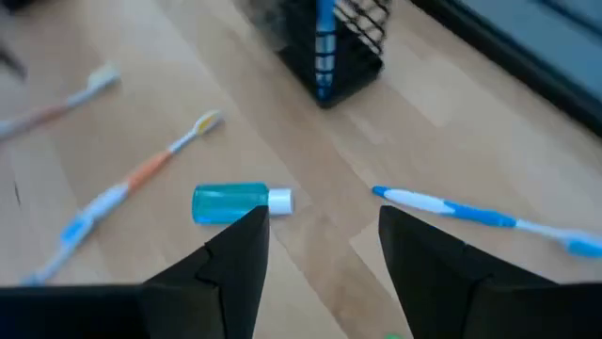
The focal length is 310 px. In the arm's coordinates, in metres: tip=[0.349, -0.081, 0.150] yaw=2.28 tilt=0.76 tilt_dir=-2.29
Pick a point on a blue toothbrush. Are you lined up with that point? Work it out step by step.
Blue toothbrush: pixel (581, 244)
Where the gripper would land if it went straight down: (338, 261)
Error right in the image ~ 0.189 m
Error up in the image ~ 0.009 m
Image right, in the arm's axes = (cos(yaw), sin(yaw)) = (cos(2.28), sin(2.28)) = (-0.651, 0.759)
Image up, in the arm's axes = (-sin(yaw), cos(yaw)) = (-0.759, -0.651)
Move = error right * image right + error up * image up = 0.189 * (-0.651, 0.759) + 0.009 * (-0.759, -0.651) = (-0.130, 0.138) m
Target = tip + move = (0.349, -0.081) + (-0.130, 0.138) = (0.219, 0.057) m
Length of the move = sqrt((-0.130)**2 + 0.138**2) = 0.190 m
Lined up (within 0.02 m)? 0.190 >= 0.02, so no
